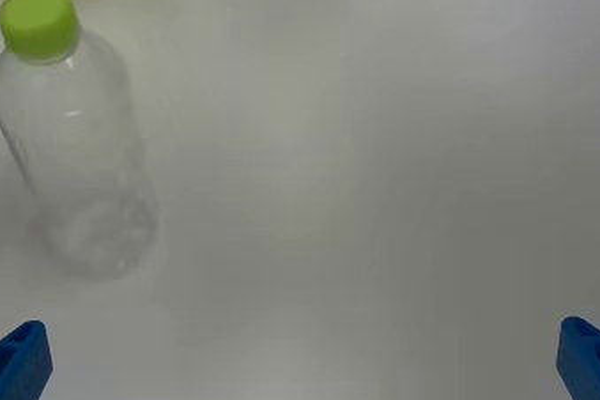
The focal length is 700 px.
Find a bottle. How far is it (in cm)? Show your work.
Pixel: (75, 147)
Opposite edges: (13, 157), (131, 108)
Span in the image = sqrt((131 - 13)**2 + (157 - 108)**2) = 128 px
True span ~ 6.0 cm
Distance from the camera = focal length * true span / span in the image = 700 * 6.0 / 128 = 32.8 cm
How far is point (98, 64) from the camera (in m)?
0.319
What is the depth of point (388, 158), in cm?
51.4
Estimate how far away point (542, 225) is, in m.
0.490
